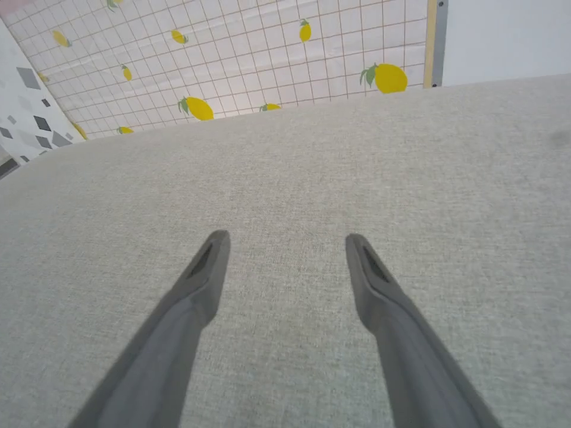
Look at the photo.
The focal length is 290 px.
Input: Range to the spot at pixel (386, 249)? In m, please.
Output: 0.16 meters
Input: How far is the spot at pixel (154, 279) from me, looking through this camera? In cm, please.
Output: 18 centimeters
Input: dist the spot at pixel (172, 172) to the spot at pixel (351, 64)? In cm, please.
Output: 67 centimeters
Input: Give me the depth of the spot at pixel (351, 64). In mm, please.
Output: 776 millimeters
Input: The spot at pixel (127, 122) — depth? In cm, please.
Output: 106 centimeters
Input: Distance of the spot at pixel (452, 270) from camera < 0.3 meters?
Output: Yes
